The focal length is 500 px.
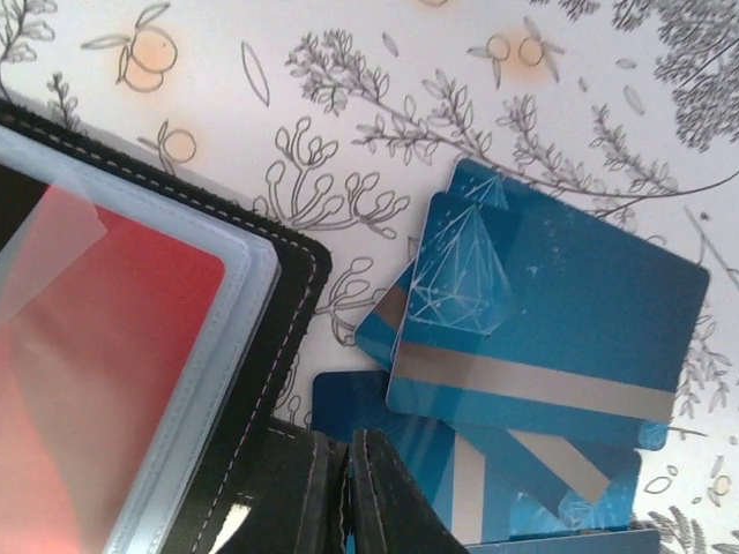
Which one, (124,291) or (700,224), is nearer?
(124,291)

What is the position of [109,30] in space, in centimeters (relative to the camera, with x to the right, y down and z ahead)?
(-5.4, -5.1, 9.9)

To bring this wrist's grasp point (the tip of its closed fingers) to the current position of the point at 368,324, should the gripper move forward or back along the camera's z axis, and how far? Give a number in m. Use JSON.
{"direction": "forward", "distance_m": 0.024}

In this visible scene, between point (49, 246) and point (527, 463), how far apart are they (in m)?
0.124

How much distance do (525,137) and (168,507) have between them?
0.395 feet

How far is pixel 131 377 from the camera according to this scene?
94mm

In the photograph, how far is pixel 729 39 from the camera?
0.471ft

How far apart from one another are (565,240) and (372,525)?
96mm

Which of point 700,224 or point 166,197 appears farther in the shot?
point 700,224

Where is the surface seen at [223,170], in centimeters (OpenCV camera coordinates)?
(-3.2, -2.4, 10.8)

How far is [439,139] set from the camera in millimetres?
122

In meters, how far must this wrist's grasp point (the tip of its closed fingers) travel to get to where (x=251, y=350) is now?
0.030

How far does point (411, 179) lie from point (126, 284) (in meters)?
0.068

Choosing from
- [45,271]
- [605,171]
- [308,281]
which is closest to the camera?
[45,271]

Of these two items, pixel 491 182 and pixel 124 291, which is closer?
pixel 124 291

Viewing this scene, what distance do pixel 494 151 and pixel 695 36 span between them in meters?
0.069

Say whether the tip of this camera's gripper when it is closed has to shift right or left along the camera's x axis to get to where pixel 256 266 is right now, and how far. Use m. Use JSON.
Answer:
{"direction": "left", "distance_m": 0.020}

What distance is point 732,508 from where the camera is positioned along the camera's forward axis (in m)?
0.157

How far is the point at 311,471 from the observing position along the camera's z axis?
7.4 cm

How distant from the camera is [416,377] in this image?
0.122 m

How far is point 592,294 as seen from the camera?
0.135 metres

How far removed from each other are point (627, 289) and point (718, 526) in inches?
3.29

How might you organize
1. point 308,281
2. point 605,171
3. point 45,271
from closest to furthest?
point 45,271 < point 308,281 < point 605,171

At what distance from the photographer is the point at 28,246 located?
0.087m

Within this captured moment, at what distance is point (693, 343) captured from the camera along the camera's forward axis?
0.486 ft

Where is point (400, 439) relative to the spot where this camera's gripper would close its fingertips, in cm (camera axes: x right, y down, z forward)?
(1.2, 0.5, 2.8)

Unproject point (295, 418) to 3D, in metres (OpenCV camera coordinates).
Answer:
(-0.018, 0.034, 0.117)
